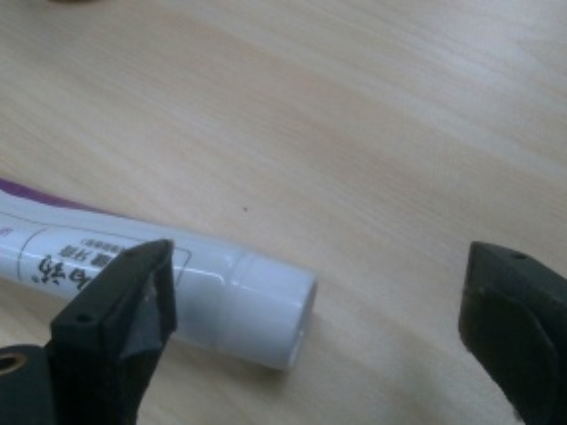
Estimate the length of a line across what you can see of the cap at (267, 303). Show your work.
Physical span: about 2.6 cm
Endpoints: (250, 359), (281, 263)
Apparent span = sqrt((281 - 250)^2 + (359 - 263)^2) = 101 px
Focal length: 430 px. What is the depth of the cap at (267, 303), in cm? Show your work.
Distance from the camera = focal length * physical span / apparent span = 430 * 2.6 / 101 = 11.1 cm
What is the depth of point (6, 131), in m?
0.176
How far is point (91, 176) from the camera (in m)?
0.163
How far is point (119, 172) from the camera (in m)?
0.163
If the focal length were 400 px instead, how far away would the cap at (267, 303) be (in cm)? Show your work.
Distance from the camera = focal length * physical span / apparent span = 400 * 2.6 / 101 = 10.3 cm
